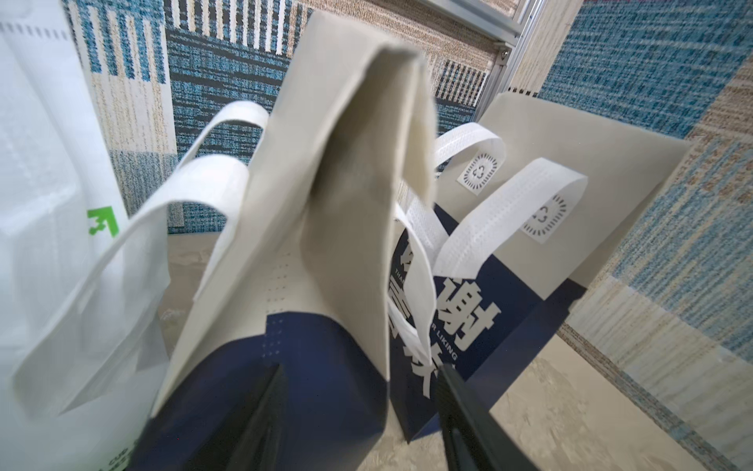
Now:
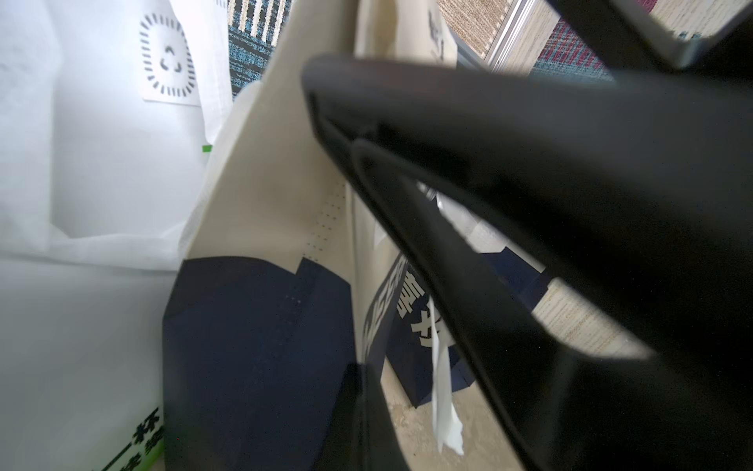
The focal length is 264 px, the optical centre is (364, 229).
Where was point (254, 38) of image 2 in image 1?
[235, 44]
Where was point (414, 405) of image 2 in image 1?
[407, 440]
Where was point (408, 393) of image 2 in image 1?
[402, 424]
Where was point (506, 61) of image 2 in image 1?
[540, 12]
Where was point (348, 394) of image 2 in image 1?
on the gripper
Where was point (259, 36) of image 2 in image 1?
[239, 41]
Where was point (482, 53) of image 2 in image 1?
[506, 9]
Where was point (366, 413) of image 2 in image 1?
on the gripper
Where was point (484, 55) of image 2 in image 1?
[508, 11]
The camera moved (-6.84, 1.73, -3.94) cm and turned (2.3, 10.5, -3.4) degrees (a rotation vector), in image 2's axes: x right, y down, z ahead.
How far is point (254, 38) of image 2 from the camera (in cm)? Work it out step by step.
Match in image 1: (235, 44)
Lens distortion: small, but non-square pixels can throw off triangulation
Depth by eye ≈ 35.1 cm
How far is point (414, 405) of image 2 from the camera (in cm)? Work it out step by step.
Match in image 1: (407, 440)
Lens distortion: small, but non-square pixels can throw off triangulation
Depth by eye ≈ 27.8 cm
